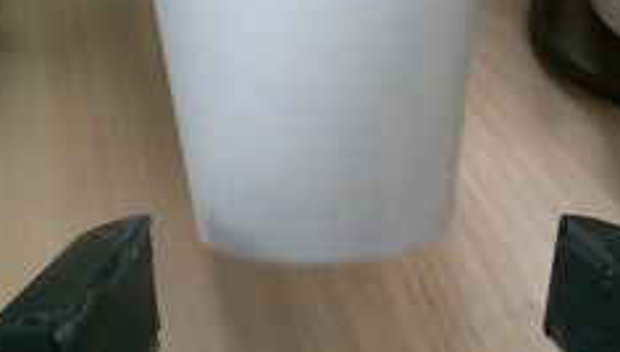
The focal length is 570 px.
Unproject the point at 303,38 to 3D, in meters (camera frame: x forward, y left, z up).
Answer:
(0.109, 0.001, 0.026)

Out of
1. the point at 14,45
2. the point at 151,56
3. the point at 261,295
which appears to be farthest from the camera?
the point at 14,45

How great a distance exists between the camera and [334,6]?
107mm

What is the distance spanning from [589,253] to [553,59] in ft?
0.491

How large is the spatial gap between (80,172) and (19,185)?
0.031 meters

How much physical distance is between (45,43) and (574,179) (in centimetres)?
26.9

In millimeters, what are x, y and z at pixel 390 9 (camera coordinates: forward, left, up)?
(109, -15, 31)

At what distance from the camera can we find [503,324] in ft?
0.566

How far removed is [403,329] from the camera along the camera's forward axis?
18.0cm

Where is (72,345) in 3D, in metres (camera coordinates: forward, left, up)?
(0.065, 0.028, -0.020)

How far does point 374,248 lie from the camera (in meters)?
0.127

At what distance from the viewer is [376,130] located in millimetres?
117

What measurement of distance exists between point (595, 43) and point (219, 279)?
15.8cm

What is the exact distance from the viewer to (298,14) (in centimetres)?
10.8

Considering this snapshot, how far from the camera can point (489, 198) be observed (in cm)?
19.6

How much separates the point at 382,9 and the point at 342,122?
0.022 metres

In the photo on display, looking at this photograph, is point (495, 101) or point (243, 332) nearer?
point (243, 332)

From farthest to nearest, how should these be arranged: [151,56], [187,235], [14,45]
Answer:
1. [14,45]
2. [151,56]
3. [187,235]

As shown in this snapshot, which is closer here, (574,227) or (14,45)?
(574,227)

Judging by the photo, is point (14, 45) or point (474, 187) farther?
point (14, 45)

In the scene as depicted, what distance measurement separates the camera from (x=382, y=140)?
11.8cm

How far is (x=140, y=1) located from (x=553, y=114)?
21.5 centimetres

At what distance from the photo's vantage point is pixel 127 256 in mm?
85
